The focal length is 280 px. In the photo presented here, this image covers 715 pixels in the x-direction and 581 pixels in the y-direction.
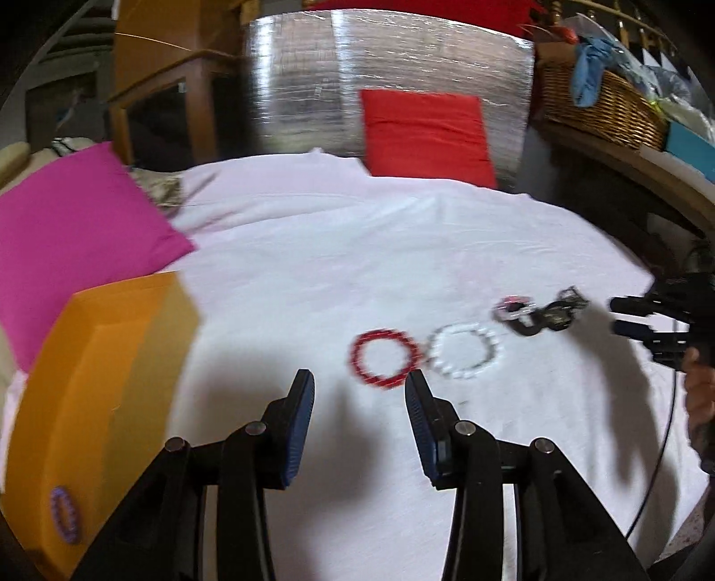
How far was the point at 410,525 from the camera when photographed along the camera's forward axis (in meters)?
0.128

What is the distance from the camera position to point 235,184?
0.479 meters

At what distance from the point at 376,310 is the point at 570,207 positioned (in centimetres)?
112.7

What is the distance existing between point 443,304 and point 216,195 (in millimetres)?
473

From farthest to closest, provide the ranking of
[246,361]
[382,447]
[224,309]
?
[224,309] > [246,361] > [382,447]

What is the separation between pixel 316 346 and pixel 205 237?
354mm

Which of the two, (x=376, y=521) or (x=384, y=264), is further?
(x=384, y=264)

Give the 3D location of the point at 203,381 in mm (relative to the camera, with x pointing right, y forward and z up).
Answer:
(-132, 205, -65)

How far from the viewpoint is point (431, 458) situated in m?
0.073

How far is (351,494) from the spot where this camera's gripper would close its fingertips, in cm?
8.7

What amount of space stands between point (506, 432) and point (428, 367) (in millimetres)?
87

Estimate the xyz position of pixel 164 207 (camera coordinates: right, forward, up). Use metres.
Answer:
(-0.371, 0.408, 0.191)

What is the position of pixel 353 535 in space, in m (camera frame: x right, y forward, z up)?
(-0.002, 0.124, -0.139)

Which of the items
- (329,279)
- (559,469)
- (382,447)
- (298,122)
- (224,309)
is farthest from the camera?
(298,122)

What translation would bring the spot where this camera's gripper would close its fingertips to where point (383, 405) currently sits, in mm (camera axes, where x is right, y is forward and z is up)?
(20, 68, -40)

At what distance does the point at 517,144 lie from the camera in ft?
2.549

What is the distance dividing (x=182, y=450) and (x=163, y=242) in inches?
16.58

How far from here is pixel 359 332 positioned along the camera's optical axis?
0.252 m

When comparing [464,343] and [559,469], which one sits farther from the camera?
[464,343]

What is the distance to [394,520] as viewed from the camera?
13.1cm

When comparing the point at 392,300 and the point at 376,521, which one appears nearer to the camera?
the point at 376,521

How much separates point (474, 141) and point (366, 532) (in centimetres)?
93.3

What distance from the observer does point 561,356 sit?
0.705ft

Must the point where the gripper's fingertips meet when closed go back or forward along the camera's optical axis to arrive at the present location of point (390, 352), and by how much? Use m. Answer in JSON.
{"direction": "forward", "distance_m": 0.104}

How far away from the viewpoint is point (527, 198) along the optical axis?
57.4 cm

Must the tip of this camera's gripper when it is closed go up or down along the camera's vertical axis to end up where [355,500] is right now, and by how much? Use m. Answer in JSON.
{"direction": "down", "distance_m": 0.088}

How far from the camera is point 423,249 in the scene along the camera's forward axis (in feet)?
1.168
